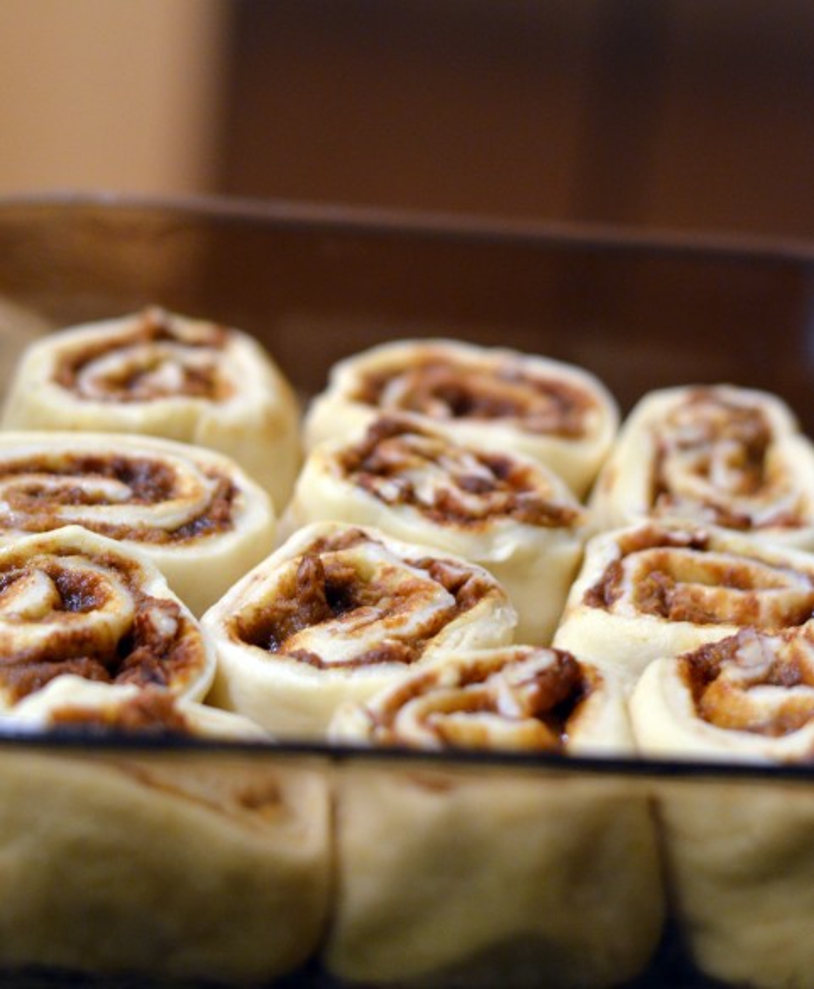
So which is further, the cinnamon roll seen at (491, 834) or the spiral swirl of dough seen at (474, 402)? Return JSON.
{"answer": "spiral swirl of dough"}
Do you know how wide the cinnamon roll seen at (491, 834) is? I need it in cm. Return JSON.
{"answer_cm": 5.9}
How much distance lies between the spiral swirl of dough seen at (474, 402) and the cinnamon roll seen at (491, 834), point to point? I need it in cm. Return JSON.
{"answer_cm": 23.1}
